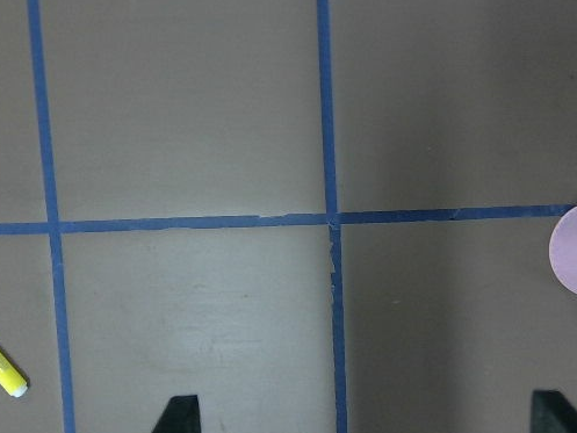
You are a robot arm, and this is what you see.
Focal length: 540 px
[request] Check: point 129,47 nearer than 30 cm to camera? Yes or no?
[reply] No.
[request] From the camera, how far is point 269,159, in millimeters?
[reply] 458 mm.
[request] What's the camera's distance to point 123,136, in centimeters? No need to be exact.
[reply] 46 cm.
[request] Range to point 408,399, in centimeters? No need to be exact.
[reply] 47 cm.
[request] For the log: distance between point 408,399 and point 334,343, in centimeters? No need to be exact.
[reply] 8 cm.
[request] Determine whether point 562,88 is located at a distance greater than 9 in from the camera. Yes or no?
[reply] Yes.
